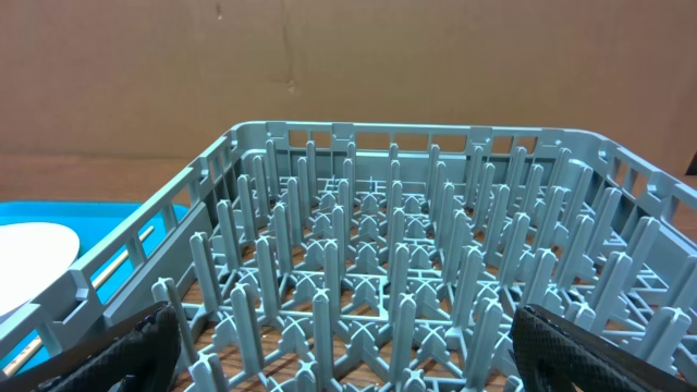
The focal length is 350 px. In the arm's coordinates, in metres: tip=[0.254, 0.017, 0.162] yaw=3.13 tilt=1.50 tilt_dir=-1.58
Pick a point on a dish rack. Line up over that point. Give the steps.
Dish rack: at (381, 250)
Going straight down, the gripper lands: below the picture
Error right in the picture ~ 0.036 m
Error up in the picture ~ 0.236 m
Picture right, in the arm's axes = (cos(yaw), sin(yaw)) = (cos(3.13), sin(3.13)) = (-1.000, 0.012)
Picture up, in the arm's axes = (-sin(yaw), cos(yaw)) = (-0.012, -1.000)
Move = error right * picture right + error up * picture up = 0.036 * (-1.000, 0.012) + 0.236 * (-0.012, -1.000) = (-0.039, -0.236) m
Goal = tip + move = (0.254, 0.017) + (-0.039, -0.236) = (0.215, -0.219) m
Distance to move = sqrt((-0.039)**2 + (-0.236)**2) = 0.239 m
Lined up before the move (within 0.02 m)? 0.239 >= 0.02, so no
